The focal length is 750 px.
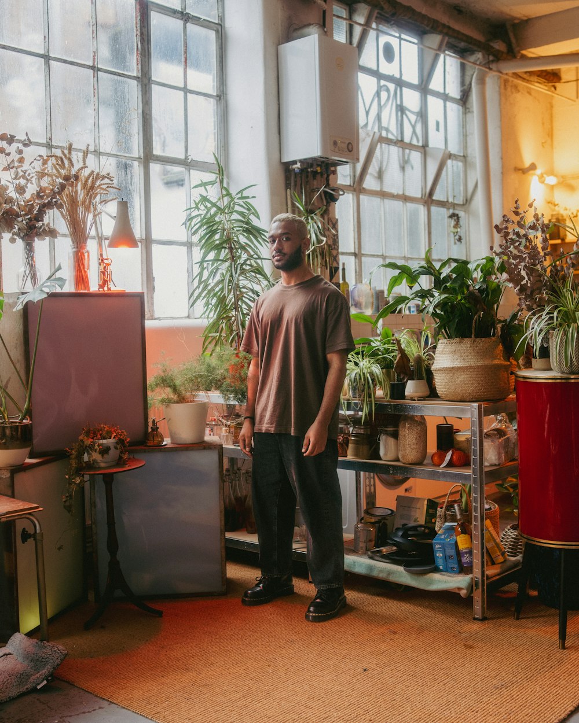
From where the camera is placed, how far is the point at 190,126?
5.06 meters

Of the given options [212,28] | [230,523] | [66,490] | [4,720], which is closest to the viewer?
[4,720]

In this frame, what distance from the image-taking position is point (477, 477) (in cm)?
318

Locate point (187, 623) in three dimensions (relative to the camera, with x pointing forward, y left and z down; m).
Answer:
(3.26, 0.44, 1.13)

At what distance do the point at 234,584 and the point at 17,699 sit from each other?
135 cm

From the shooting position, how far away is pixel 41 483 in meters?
3.27

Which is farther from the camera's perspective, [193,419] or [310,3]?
[310,3]

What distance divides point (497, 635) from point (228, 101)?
385 centimetres

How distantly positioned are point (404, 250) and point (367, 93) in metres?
1.41

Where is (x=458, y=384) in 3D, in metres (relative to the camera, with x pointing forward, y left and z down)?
(3.32, -0.74, 0.10)

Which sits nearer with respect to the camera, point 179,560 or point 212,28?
point 179,560

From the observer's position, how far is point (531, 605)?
3.41 metres

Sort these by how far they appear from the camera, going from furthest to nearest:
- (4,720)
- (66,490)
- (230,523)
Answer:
(230,523)
(66,490)
(4,720)

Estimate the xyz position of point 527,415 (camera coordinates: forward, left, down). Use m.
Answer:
(3.04, -0.96, 0.22)

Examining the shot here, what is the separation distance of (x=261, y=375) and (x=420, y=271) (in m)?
0.89

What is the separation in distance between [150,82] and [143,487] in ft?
8.83

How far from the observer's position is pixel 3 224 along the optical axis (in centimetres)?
324

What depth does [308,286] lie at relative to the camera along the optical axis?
11.1 feet

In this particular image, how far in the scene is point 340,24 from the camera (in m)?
6.12

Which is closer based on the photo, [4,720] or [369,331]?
[4,720]

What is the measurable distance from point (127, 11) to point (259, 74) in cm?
91

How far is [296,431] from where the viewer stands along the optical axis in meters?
3.28

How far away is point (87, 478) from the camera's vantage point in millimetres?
3670
